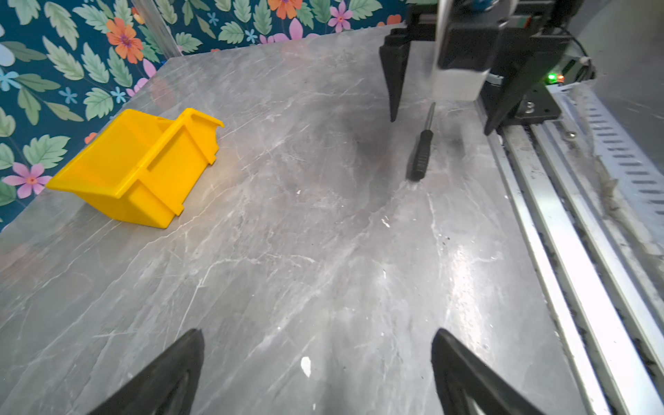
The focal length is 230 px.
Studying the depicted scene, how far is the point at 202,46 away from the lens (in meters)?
0.676

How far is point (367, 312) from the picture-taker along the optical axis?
20.8 cm

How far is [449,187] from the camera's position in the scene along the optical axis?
0.266 m

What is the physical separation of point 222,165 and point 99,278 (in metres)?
0.202

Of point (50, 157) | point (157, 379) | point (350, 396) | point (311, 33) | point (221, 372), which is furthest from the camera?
point (311, 33)

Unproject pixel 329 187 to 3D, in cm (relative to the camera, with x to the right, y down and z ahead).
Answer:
(0.9, -2.4, 29.9)

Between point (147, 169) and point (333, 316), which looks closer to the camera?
point (333, 316)

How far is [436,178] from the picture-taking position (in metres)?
0.277

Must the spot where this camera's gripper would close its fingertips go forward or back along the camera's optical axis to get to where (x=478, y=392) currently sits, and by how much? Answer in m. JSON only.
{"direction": "back", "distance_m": 0.025}

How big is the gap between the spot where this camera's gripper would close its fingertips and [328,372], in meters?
0.120

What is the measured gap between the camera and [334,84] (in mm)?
441

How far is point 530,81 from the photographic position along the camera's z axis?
0.194 m

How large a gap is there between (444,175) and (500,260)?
10.5 cm

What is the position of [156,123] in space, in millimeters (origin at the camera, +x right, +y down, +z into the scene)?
(-272, -129, 380)

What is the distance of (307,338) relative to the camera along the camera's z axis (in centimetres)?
20.5

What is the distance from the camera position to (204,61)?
653 millimetres

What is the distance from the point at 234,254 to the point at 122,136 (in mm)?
265

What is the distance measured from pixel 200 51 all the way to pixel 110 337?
0.735 metres

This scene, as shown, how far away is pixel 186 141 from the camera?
1.054ft

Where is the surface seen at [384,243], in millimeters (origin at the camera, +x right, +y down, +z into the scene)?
(65, 35, 242)

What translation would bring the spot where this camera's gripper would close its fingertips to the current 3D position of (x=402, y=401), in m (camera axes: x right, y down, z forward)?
(0.060, 0.082, 0.076)

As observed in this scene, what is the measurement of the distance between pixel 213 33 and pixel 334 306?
2.504 feet

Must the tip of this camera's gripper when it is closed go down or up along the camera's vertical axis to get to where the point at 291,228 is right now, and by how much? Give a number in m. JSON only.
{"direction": "up", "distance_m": 0.028}

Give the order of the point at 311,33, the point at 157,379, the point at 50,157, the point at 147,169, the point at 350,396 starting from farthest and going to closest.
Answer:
the point at 311,33
the point at 50,157
the point at 147,169
the point at 350,396
the point at 157,379

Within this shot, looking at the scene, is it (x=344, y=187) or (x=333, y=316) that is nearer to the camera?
(x=333, y=316)

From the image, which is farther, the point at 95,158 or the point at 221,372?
the point at 95,158

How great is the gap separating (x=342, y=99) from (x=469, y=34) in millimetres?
297
